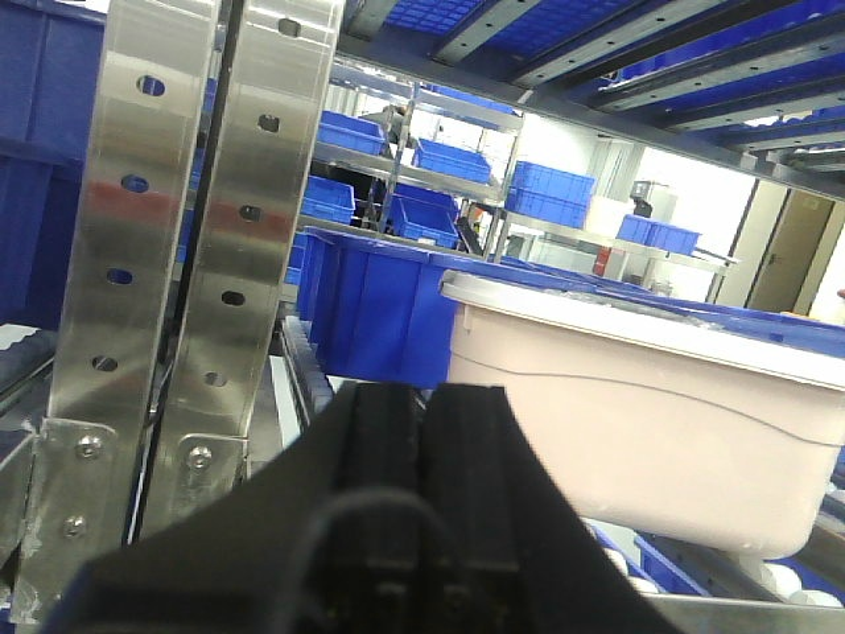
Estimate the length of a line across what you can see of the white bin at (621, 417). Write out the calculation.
Real size ≈ 27.1 cm
Opposite edges: (448, 379), (832, 465)
Apparent size = √((832 − 448)² + (465 − 379)²) = 394 px
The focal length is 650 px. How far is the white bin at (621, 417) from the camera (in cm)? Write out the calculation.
Distance = focal length × real size ÷ apparent size = 650 × 27.1 ÷ 394 = 44.7 cm
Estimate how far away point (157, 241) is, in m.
0.351
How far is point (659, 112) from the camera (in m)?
1.069
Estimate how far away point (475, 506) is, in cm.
8.3
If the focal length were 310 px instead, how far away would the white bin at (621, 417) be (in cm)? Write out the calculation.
Distance = focal length × real size ÷ apparent size = 310 × 27.1 ÷ 394 = 21.3 cm
